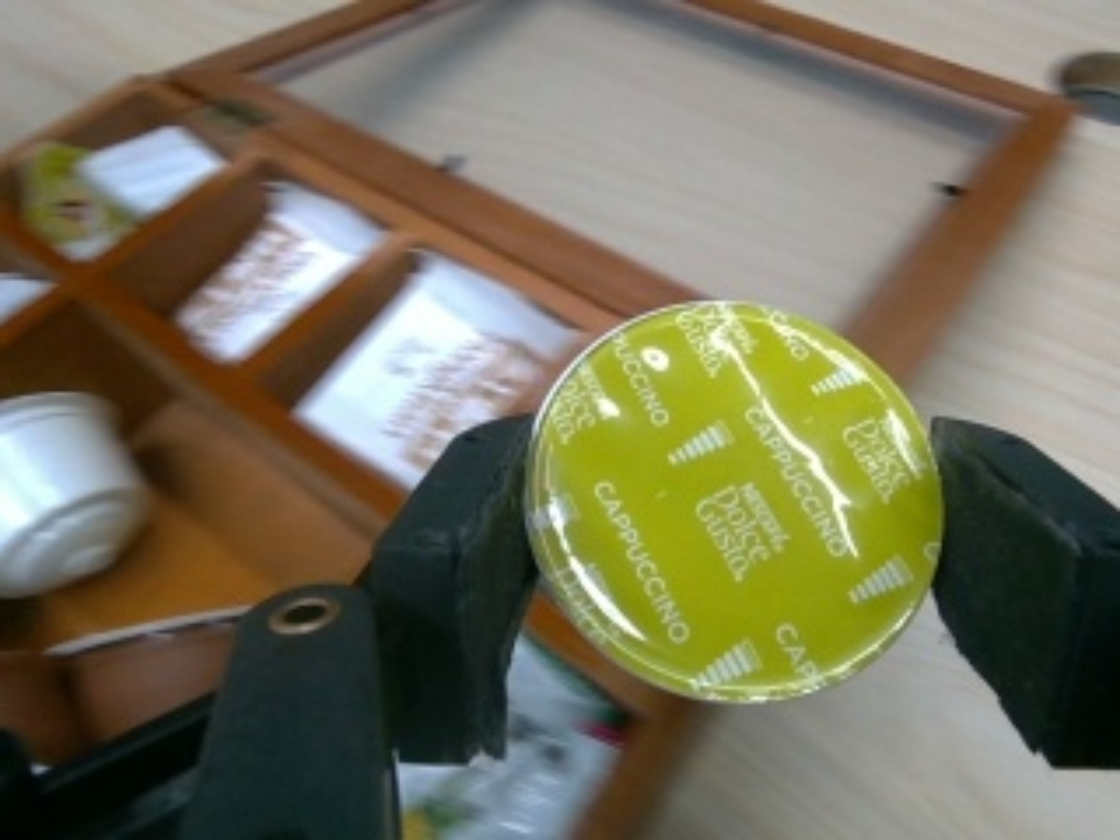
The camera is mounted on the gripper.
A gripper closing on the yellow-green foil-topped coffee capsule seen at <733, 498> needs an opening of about 4.8cm.
